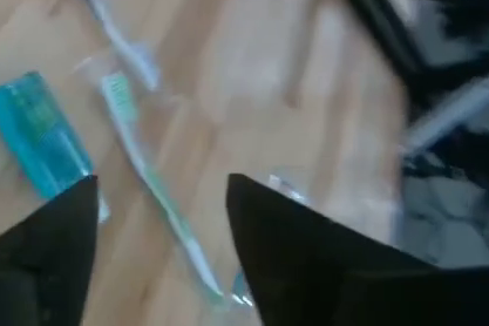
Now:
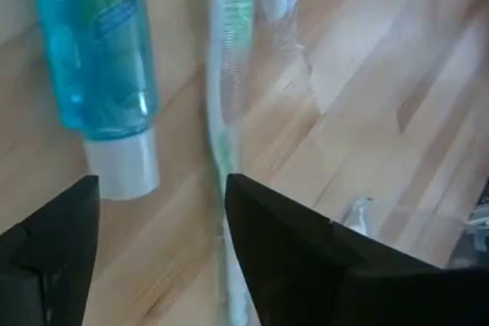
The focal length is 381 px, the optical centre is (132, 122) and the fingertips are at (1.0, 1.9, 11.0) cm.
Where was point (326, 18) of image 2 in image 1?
[193, 69]
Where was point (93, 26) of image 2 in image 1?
[41, 144]
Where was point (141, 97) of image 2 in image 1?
[83, 171]
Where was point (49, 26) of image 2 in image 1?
[20, 153]
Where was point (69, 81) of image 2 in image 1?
[40, 178]
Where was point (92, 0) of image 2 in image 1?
[35, 132]
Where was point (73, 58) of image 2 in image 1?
[38, 166]
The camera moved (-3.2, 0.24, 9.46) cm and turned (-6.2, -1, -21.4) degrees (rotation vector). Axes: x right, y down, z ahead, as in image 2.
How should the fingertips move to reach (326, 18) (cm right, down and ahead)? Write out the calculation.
Match in image 1: (193, 69)
Lens distortion: small
Without the rotation = (193, 69) rotated by (6.2, 1, 21.4) degrees = (224, 55)
Disparity in x = 224 − 326 = -102 px
Pixels from centre = 224 − 132 = 92 px
Depth = (focal length × move right − pixels from centre × move ahead) ÷ disparity = (381 × (-3.2) − 92 × 9.46) ÷ (-102) = (-1219.2 − 870.32) ÷ (-102) = -2089.52 ÷ (-102) = 20.5 cm
Right of the camera = (x − centre x) × depth ÷ focal length = (326 − 132) × 20.5 ÷ 381 = 10.4 cm
Down from the camera = (y − centre y) × depth ÷ focal length = (18 − 122) × 20.5 ÷ 381 = -5.6 cm
Offset = (right, down, depth) − fingertips = (10.4, -5.6, 20.5) − (1.0, 1.9, 11.0) = (9.4, -7.5, 9.5) cm
Would closing now pinch that exact spot? no
